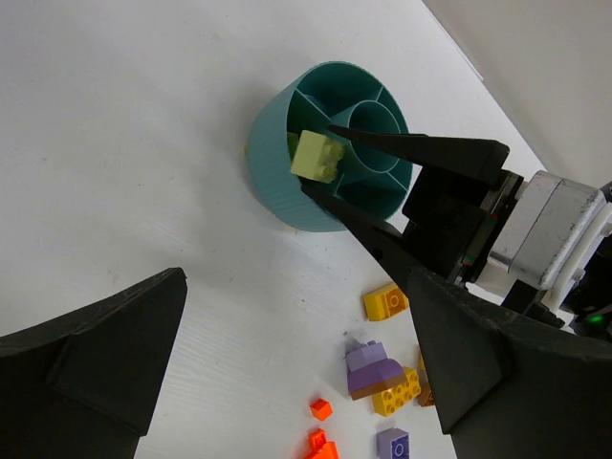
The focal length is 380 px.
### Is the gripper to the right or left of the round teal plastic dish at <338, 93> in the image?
Left.

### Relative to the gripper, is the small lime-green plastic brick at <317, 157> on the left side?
No.

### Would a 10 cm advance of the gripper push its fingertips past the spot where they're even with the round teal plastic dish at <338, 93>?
No.

